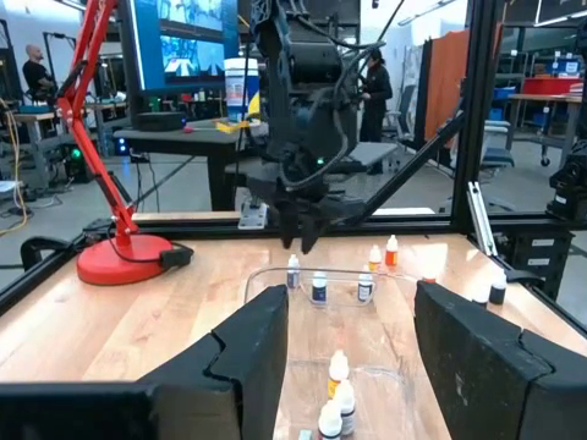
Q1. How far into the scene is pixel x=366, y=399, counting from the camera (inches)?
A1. ~14.6 inches

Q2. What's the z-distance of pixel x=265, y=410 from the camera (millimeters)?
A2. ~77 millimeters

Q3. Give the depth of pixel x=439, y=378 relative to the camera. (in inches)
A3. ~3.4 inches

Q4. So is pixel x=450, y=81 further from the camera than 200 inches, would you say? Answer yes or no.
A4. no

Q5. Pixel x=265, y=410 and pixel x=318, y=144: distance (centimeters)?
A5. ~39.2 centimeters

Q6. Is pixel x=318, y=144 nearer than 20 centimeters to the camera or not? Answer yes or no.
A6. no

